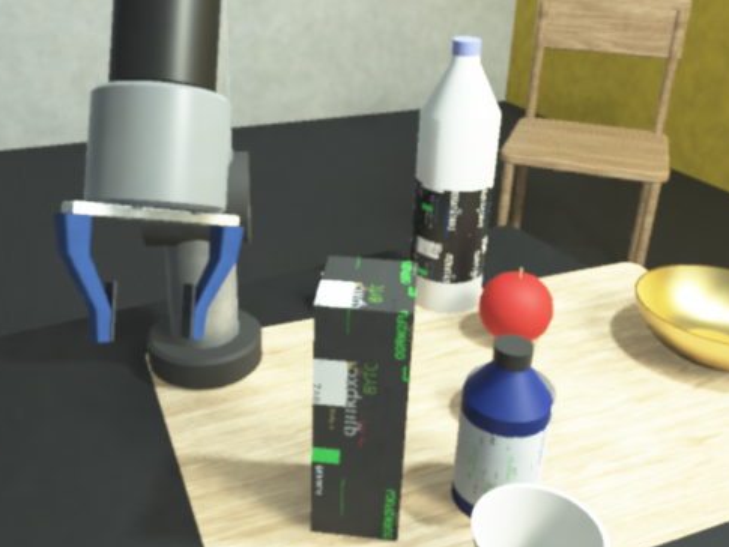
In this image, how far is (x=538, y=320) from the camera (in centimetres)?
82.3

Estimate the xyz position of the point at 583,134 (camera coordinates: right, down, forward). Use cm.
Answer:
(65.3, -41.4, 229.4)

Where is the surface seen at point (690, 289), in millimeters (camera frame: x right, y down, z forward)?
(384, 18, 922)

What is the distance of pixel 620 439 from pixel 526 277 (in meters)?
0.20

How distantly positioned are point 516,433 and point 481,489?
0.06 m

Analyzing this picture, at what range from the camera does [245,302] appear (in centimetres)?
91.9

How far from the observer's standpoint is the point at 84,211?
37.4 cm

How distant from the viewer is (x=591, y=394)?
78.3 centimetres

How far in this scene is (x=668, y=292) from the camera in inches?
36.06

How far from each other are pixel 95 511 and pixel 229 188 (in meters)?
0.29

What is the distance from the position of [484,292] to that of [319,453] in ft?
1.13

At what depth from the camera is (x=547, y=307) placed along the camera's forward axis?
82.9 cm

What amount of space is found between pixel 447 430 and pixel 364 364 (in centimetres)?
22.3

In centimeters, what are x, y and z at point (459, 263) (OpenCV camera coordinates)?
(10.8, -1.1, 88.6)

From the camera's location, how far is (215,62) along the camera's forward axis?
1.329ft

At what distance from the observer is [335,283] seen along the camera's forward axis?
0.54 m

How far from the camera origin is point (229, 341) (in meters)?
0.78
